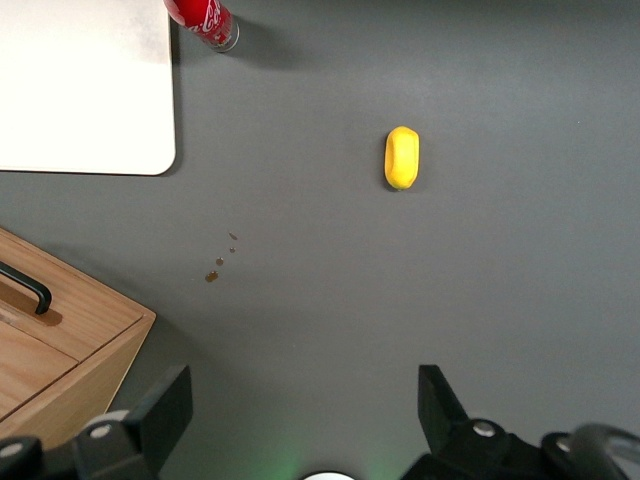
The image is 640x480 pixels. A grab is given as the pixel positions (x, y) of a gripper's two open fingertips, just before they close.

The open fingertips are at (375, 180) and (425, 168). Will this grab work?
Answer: Yes

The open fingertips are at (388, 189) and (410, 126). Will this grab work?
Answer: Yes

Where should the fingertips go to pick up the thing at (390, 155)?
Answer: [[378, 158], [422, 158]]

